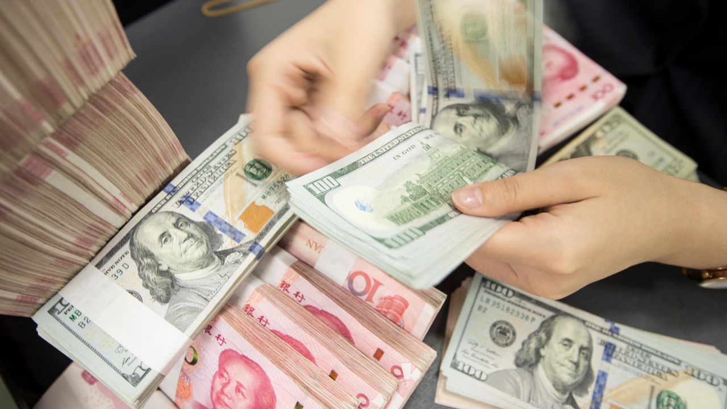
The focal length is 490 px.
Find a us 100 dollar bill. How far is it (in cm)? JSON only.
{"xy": [177, 257], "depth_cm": 23.5}
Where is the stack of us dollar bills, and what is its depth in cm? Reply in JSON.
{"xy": [400, 202], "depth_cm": 22.3}
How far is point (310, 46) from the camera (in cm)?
24.4
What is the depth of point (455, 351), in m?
0.255
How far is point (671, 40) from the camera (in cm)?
28.5
